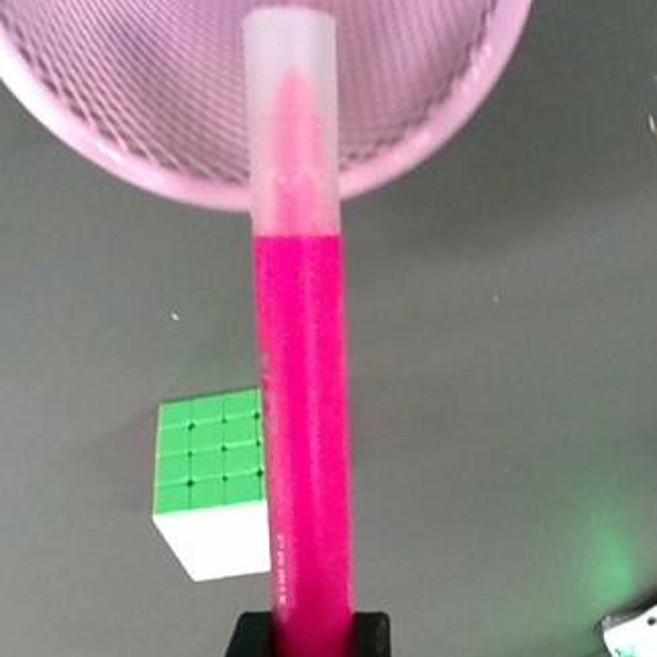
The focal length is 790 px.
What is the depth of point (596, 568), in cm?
53.5
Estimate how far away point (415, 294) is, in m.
0.314
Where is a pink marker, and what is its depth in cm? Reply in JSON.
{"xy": [288, 39], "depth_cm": 12.2}
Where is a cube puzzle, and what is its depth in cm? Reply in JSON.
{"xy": [211, 507], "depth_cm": 31.5}
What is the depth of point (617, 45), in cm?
23.9
